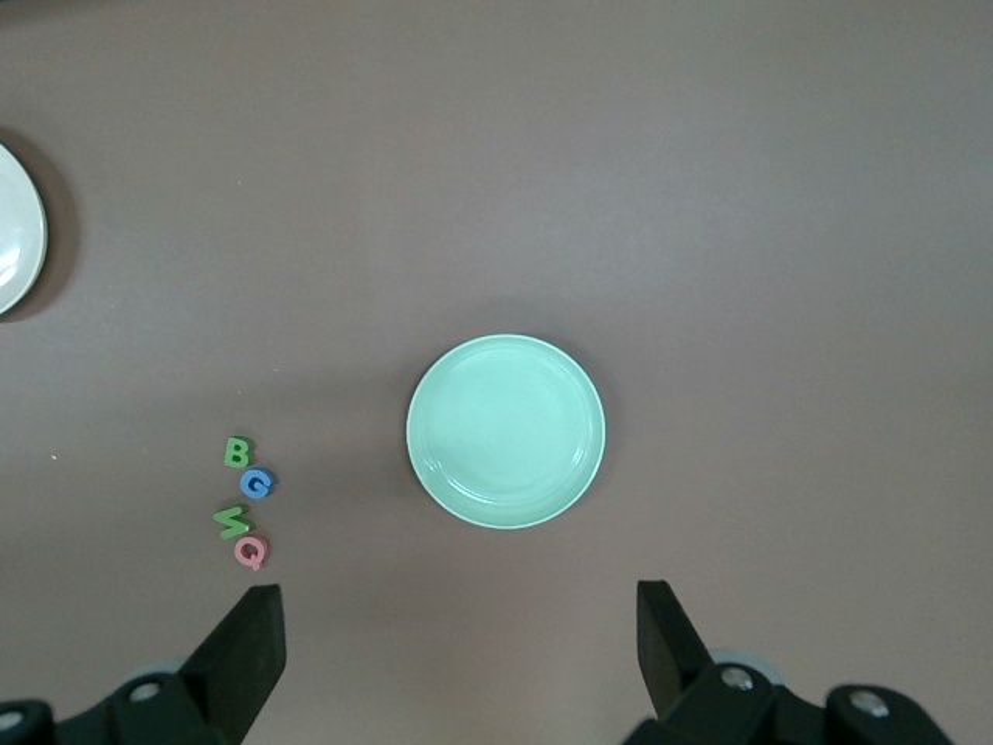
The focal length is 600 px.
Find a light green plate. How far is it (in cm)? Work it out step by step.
Location: (506, 432)
Edge pixels: (405, 431), (605, 431)
Size in pixels = 605 - 405 = 200 px
True size ≈ 20.0 cm
Distance from the camera = focal length × true size / size in pixels = 600 × 20.0 / 200 = 60.0 cm
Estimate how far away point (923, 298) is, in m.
0.601
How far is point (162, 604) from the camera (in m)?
0.655
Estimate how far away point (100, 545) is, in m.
0.647
